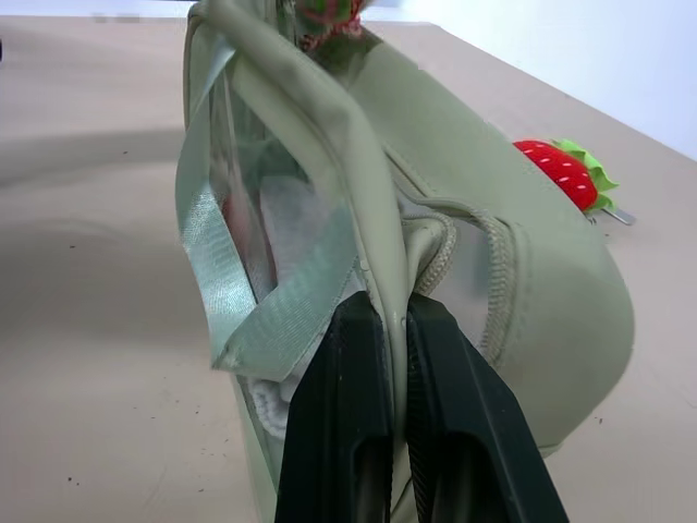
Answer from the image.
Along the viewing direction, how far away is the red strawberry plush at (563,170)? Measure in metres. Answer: Roughly 0.367 metres.
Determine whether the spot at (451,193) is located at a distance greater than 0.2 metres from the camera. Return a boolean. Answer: False
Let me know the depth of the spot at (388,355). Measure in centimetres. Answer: 7.7 centimetres from the camera.
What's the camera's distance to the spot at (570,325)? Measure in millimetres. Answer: Depth: 91 millimetres.
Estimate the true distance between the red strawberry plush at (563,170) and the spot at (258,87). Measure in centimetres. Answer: 30.7 centimetres or so.
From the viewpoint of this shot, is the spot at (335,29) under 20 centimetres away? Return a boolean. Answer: True
